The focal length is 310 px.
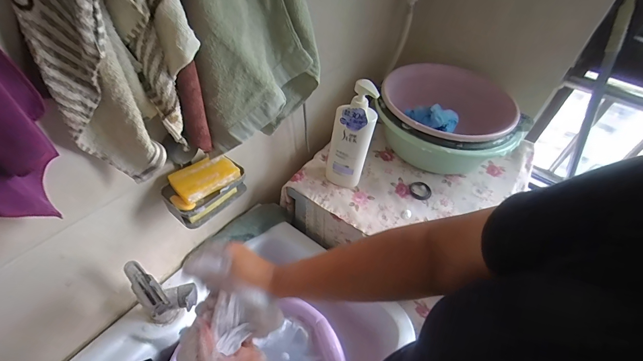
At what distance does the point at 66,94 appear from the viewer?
33.9 cm

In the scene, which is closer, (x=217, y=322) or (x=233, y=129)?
(x=217, y=322)

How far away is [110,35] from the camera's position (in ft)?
1.08

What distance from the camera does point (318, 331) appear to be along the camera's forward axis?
683 mm

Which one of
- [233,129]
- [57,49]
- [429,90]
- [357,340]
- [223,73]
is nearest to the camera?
[57,49]

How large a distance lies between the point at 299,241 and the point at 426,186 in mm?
355

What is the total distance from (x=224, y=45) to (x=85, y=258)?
0.41 m

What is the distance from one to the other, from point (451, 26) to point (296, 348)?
1.04 m

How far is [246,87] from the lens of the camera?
1.449 ft

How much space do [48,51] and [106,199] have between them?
9.45 inches

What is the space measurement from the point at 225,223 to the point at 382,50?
37.22 inches

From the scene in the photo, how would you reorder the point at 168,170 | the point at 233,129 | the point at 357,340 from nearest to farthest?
the point at 233,129 < the point at 168,170 < the point at 357,340

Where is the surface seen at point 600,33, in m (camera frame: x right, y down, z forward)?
(0.725, -0.383, 0.807)

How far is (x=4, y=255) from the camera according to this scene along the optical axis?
40.6cm

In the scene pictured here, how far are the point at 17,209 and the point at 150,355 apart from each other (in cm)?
45.5

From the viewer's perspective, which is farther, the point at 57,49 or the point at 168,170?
the point at 168,170

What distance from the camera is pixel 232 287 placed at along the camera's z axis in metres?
0.38

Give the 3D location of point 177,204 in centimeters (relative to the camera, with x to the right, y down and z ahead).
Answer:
(-24.0, 4.1, 51.7)

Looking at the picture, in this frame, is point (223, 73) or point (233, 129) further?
point (233, 129)

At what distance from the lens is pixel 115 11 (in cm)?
32.6

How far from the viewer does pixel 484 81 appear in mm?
937

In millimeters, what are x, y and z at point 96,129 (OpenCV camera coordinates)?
(-286, -65, 395)

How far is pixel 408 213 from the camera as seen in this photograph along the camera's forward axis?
737 millimetres
